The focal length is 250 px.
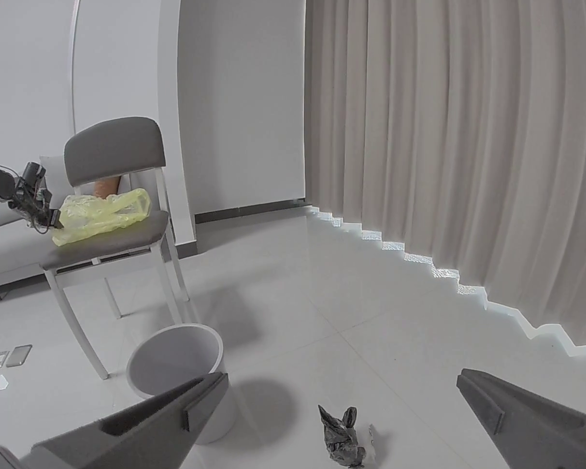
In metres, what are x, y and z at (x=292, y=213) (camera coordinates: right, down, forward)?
(-0.007, -0.203, 2.437)

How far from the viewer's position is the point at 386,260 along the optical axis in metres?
1.378

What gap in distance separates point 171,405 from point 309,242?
1.650m

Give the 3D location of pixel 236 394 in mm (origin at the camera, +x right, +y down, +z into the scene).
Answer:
(-178, 457, 650)

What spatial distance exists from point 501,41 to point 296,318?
54.68 inches

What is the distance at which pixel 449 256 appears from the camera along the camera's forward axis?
1119 millimetres

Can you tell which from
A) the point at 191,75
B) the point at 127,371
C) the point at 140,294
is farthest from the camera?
the point at 191,75

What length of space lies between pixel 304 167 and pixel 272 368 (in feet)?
6.829

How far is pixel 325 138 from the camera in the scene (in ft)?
6.617

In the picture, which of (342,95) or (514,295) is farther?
(342,95)

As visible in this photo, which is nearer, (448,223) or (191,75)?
(448,223)

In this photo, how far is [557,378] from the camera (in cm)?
45.0

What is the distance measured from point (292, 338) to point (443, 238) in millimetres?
872

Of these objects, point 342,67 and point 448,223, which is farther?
point 342,67

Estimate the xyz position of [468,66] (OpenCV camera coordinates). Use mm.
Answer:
(733, -768, 820)

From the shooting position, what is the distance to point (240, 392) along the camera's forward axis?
0.656 metres

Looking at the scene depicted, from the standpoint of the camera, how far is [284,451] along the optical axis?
47.8 cm

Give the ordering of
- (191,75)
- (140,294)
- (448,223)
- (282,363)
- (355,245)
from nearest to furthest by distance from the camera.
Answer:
1. (282,363)
2. (448,223)
3. (140,294)
4. (355,245)
5. (191,75)

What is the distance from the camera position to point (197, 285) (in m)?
1.264

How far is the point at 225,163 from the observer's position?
7.236 feet

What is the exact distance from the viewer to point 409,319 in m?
0.881

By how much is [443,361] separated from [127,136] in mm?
1368

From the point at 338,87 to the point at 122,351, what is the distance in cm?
202.6
